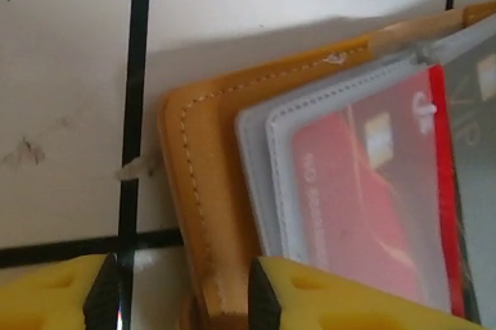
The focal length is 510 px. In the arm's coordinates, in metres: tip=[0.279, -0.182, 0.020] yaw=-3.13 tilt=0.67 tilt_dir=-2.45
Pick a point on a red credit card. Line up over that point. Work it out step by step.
Red credit card: at (374, 180)
Where the gripper would land: (150, 256)
Error right in the picture ≈ 0.048 m
Error up in the picture ≈ 0.013 m
Picture right, in the arm's axes = (cos(yaw), sin(yaw)) = (cos(-3.13), sin(-3.13)) = (-1.000, -0.012)
Picture up, in the arm's axes = (-sin(yaw), cos(yaw)) = (0.012, -1.000)
Move = error right × picture right + error up × picture up = 0.048 × (-1.000, -0.012) + 0.013 × (0.012, -1.000) = (-0.048, -0.014) m
Target = tip + move = (0.279, -0.182) + (-0.048, -0.014) = (0.231, -0.196) m
Distance to move = √((-0.048)² + (-0.014)²) = 0.050 m
Lined up already (within 0.02 m)? 0.050 ≥ 0.02, so no
